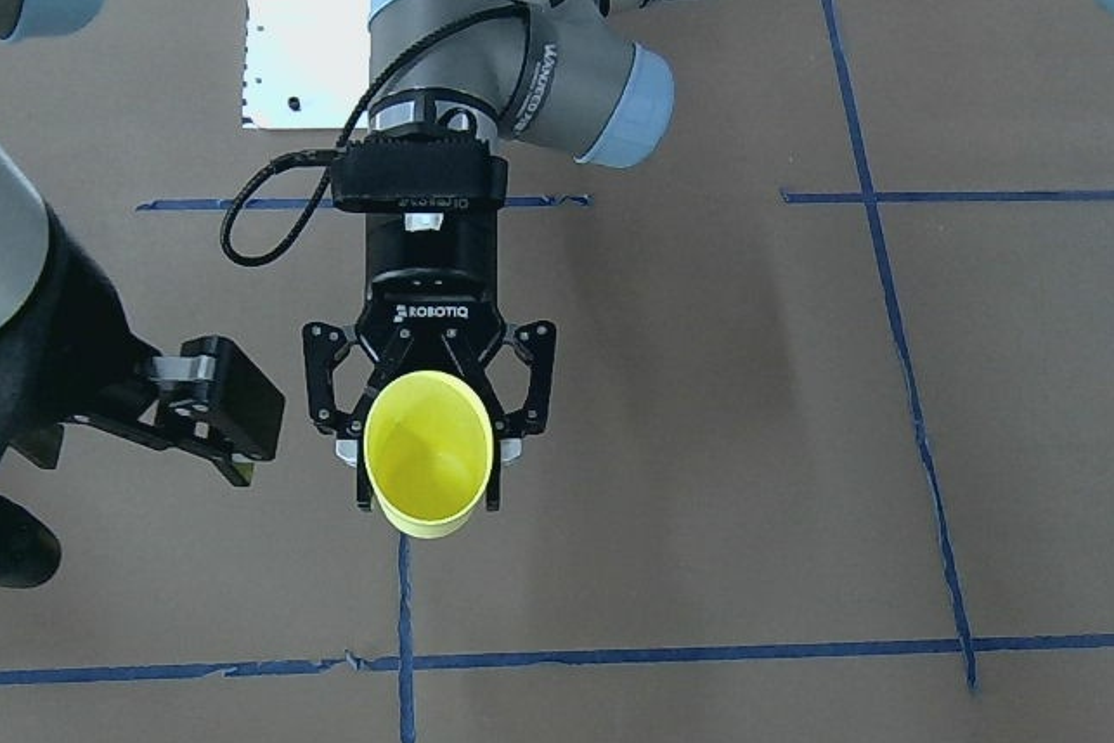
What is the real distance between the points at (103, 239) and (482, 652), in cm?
46.2
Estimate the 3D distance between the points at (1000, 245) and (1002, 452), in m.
0.200
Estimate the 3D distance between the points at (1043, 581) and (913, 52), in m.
0.516
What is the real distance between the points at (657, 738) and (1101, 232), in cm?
60.0
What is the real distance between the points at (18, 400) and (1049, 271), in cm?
88.9
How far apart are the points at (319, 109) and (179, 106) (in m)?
0.122
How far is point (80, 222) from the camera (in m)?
0.974
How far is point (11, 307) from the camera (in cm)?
35.9
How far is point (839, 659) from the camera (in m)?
0.850
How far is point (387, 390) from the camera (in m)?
0.647
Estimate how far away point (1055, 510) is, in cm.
90.7
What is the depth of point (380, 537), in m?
0.873
